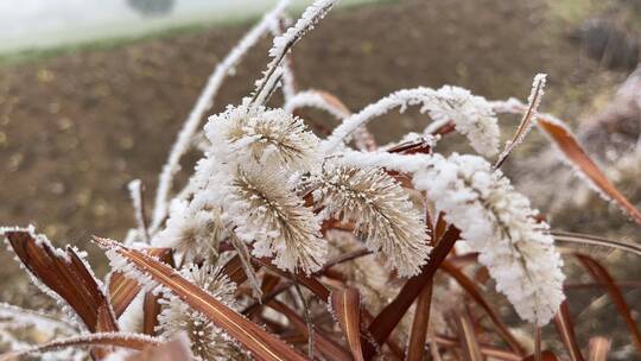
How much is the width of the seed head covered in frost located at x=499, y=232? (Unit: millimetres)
I'd estimate 27 millimetres.
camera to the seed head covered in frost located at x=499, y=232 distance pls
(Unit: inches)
The seed head covered in frost located at x=499, y=232 sits about 16.5 inches away.
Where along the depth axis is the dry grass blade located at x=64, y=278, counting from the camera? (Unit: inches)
That's 20.0 inches.
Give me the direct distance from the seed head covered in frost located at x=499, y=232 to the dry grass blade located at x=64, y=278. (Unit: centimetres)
Somewhere around 20.6 centimetres.
